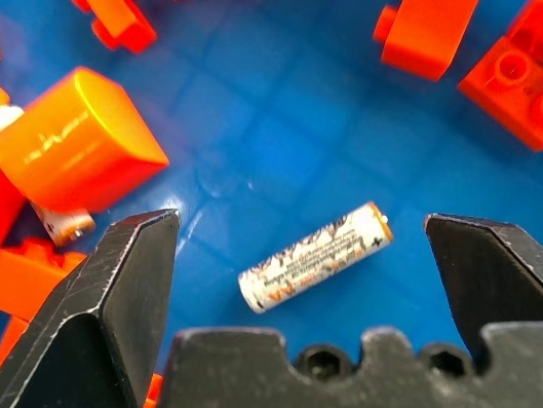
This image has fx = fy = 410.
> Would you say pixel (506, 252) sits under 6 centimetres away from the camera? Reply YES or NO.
NO
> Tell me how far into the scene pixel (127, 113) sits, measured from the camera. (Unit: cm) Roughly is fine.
14 centimetres
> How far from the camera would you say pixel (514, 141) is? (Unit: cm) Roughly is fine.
13 centimetres
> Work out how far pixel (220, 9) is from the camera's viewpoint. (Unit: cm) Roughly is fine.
14 centimetres
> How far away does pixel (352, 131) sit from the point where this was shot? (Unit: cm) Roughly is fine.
14 centimetres
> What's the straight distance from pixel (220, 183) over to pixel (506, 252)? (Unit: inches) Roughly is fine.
4 inches
